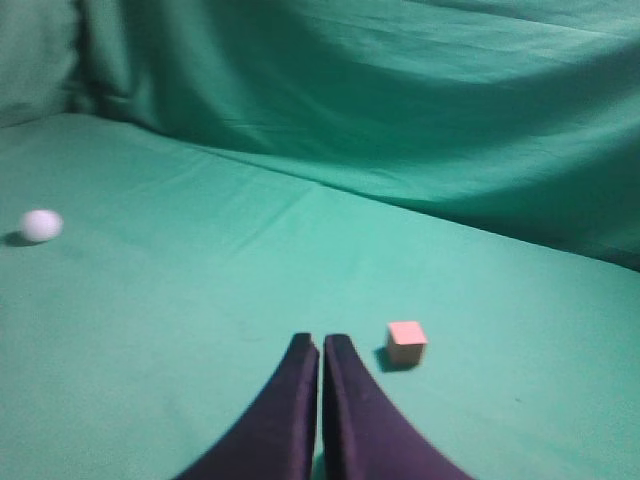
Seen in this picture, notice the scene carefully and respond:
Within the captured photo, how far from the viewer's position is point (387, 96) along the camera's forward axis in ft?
2.52

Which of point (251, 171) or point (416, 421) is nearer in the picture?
point (416, 421)

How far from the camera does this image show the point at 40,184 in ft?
2.57

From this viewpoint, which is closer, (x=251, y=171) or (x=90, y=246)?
(x=90, y=246)

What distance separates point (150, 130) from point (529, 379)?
0.85m

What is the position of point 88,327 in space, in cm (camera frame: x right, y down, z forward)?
(-24.3, 10.9, 51.4)

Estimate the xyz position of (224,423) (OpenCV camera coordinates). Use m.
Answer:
(-0.084, 0.173, 0.424)

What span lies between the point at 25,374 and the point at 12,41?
0.71m

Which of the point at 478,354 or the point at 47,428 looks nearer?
the point at 47,428

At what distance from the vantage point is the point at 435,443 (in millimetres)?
420

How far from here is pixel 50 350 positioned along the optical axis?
48.2cm

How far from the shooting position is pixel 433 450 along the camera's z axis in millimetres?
71

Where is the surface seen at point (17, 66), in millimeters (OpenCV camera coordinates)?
(-573, -293, 930)

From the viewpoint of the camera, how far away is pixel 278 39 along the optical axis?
2.665 ft

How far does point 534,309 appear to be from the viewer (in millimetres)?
583

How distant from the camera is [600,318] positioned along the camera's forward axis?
0.57 metres

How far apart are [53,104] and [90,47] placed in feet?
0.48

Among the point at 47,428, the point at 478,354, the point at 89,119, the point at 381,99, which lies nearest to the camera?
the point at 47,428

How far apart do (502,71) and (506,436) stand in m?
0.47

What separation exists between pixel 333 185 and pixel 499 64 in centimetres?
32.1

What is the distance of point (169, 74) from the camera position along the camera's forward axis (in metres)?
0.94

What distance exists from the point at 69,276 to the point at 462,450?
18.40 inches

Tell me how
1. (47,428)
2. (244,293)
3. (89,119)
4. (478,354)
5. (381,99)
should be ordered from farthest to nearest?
(89,119)
(381,99)
(244,293)
(478,354)
(47,428)
